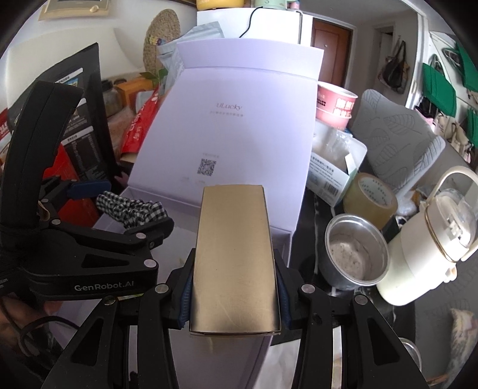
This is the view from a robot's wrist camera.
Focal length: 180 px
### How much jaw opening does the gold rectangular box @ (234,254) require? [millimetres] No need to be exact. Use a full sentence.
The width across the gold rectangular box @ (234,254) works out to 44 millimeters.

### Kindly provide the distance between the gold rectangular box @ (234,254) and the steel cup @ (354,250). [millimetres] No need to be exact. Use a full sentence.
Measured point to point, the gold rectangular box @ (234,254) and the steel cup @ (354,250) are 212 millimeters apart.

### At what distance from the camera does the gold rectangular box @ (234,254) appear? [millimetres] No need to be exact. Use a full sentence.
Relative to the camera, the gold rectangular box @ (234,254) sits at a depth of 100 millimeters.

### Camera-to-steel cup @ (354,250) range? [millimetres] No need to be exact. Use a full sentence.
In camera coordinates, the steel cup @ (354,250) has a depth of 219 millimeters.

